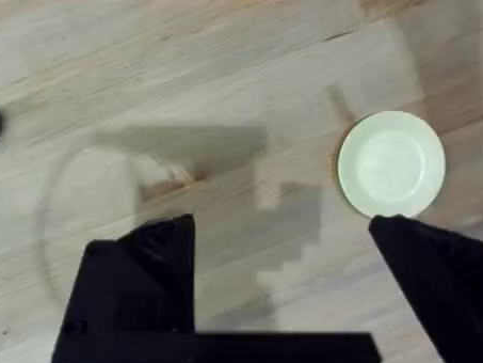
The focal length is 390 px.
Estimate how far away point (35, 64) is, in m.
0.385
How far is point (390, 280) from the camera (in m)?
0.419
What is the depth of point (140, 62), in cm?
39.1
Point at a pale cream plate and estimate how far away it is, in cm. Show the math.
Position in the image: (391, 155)
Opposite edges: (337, 165), (444, 162)
Apparent size = √((444 - 337)² + (165 - 162)²) = 107 px
True size ≈ 11.5 cm
Depth = focal length × true size / apparent size = 390 × 11.5 / 107 = 41.9 cm
